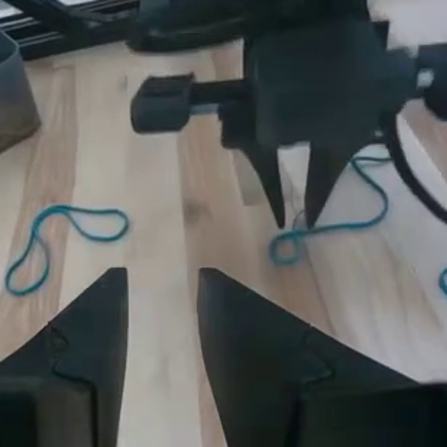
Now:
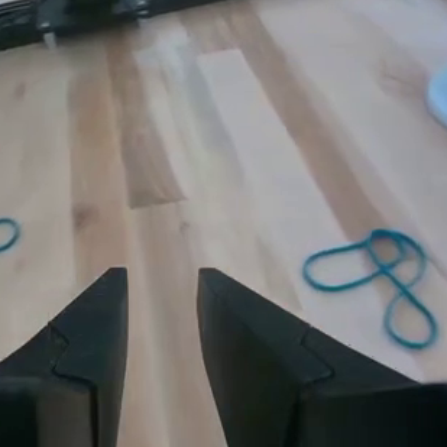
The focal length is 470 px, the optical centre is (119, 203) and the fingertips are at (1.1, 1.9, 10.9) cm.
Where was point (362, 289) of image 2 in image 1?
out of view
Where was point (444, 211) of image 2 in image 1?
out of view
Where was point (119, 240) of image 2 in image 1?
[232, 236]
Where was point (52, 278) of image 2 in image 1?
[164, 270]
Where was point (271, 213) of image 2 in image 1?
[400, 220]
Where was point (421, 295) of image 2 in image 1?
out of view
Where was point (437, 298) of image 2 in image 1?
out of view
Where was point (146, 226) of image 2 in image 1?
[261, 224]
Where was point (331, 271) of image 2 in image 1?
out of view
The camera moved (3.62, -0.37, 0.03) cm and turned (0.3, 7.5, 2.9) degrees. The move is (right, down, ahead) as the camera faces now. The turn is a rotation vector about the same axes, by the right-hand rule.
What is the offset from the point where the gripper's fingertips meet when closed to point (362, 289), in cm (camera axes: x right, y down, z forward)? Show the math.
In image 1: out of view, so can't triangulate
Depth ≈ 26.8 cm
Right of the camera = (x - centre x) * depth / focal length = (362 - 119) * 26.8 / 470 = 13.9 cm
Down from the camera = (y - centre y) * depth / focal length = (289 - 203) * 26.8 / 470 = 4.9 cm
Offset = (right, down, depth) - fingertips = (13.9, 4.9, 26.8) - (1.1, 1.9, 10.9) = (12.8, 3.0, 15.9) cm
Between the fingers? no
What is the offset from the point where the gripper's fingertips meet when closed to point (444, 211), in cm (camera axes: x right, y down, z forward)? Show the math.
In image 1: out of view, so can't triangulate
Depth ≈ 29.3 cm
Right of the camera ≈ 20.5 cm
Down from the camera ≈ 0.5 cm
Offset = (right, down, depth) - fingertips = (20.5, 0.5, 29.3) - (1.1, 1.9, 10.9) = (19.4, -1.4, 18.4) cm
Between the fingers? no
